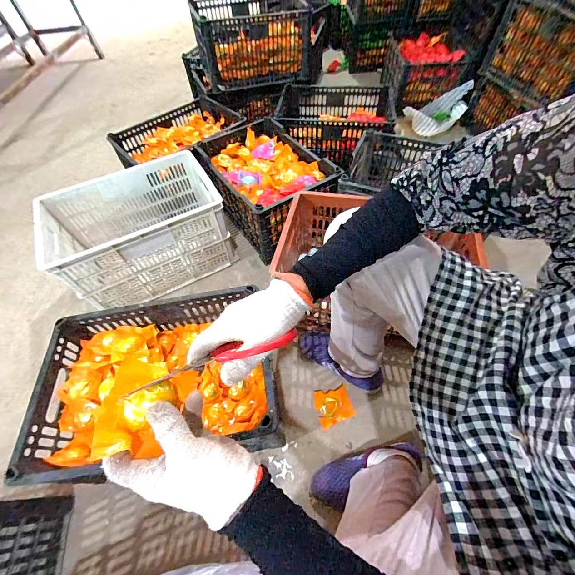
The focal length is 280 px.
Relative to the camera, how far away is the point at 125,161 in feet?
3.618

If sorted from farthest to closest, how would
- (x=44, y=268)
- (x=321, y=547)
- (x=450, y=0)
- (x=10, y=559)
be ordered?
(x=450, y=0)
(x=44, y=268)
(x=10, y=559)
(x=321, y=547)

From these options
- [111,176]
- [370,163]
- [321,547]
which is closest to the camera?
[321,547]

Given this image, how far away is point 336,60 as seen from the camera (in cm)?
171.9

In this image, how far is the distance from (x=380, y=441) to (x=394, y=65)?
165.4 centimetres

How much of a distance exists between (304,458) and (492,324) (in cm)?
48.8

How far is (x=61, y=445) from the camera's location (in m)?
0.563

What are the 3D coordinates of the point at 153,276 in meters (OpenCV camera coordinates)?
(-0.408, -0.032, 0.860)

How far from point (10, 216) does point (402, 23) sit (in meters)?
2.165

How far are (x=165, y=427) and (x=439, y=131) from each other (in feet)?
5.053

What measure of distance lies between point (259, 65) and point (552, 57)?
1.040 m

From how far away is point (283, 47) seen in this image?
1167 mm

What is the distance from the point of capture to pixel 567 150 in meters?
0.199

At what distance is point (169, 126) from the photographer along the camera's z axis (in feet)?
3.815

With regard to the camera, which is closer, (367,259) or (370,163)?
(367,259)

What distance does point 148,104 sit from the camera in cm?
166.2

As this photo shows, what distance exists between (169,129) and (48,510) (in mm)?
1248

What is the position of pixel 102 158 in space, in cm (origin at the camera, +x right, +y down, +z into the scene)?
(-90.1, -62.9, 138.1)

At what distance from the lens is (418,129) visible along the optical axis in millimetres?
1297

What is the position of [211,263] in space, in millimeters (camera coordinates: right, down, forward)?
(-258, -81, 966)

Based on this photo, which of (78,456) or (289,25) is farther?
(289,25)

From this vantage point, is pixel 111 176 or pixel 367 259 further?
pixel 111 176

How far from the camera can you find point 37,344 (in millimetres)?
854
